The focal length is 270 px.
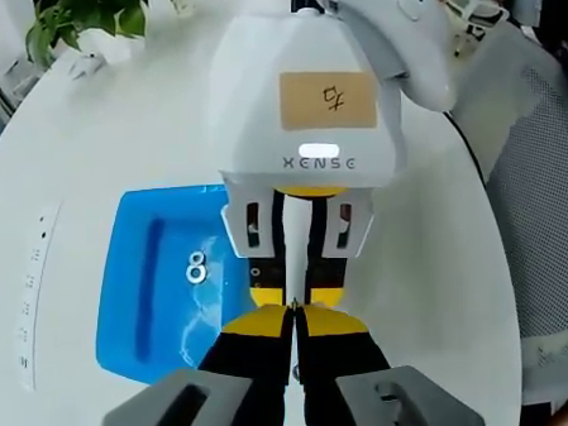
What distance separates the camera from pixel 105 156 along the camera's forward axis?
0.33 meters

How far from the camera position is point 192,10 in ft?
1.77

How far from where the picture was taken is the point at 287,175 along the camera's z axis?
7.2 centimetres

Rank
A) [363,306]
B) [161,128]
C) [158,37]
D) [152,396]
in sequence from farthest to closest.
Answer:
[158,37], [161,128], [363,306], [152,396]

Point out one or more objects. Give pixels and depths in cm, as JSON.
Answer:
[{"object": "container", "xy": [142, 297], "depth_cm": 22.7}]

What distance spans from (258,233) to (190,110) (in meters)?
0.28

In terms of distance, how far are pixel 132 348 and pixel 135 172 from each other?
21.4 centimetres

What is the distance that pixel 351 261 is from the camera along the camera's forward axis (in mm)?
233

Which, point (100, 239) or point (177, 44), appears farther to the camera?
point (177, 44)

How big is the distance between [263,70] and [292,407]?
0.758ft

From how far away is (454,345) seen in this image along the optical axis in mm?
183

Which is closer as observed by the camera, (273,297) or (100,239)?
(273,297)

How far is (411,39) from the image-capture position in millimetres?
58

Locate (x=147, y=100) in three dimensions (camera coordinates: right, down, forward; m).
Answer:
(-0.231, -0.182, 0.376)

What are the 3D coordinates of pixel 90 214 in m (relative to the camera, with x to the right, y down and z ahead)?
(-0.253, 0.009, 0.284)

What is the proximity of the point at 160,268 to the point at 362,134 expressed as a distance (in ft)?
0.79

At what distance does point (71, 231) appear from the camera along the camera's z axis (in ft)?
0.90

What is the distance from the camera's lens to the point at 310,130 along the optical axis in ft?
0.22
